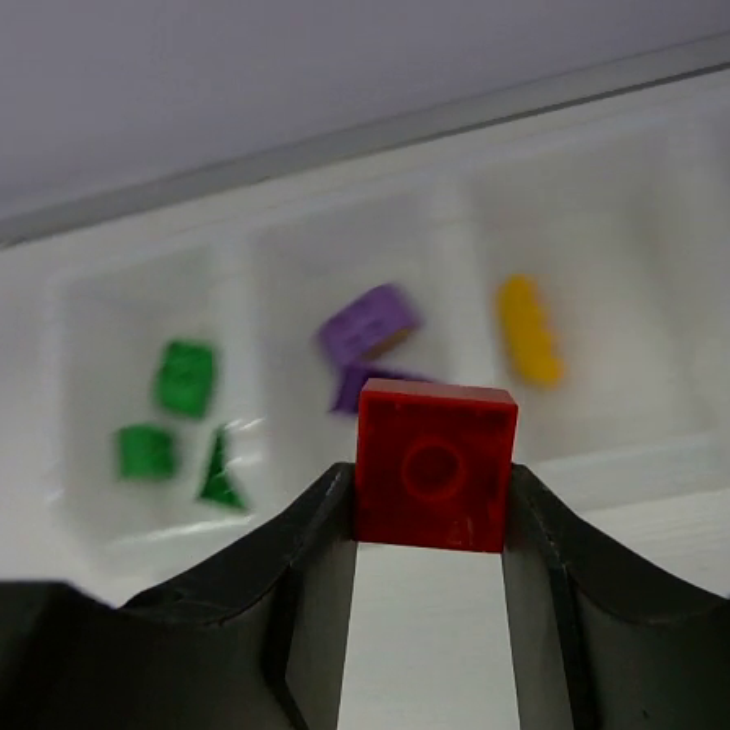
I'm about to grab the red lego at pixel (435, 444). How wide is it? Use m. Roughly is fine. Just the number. 0.03
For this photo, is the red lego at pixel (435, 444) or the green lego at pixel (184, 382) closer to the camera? red lego
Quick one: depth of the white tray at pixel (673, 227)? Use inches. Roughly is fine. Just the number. 12
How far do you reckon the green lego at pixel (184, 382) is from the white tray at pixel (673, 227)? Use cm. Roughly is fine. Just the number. 29
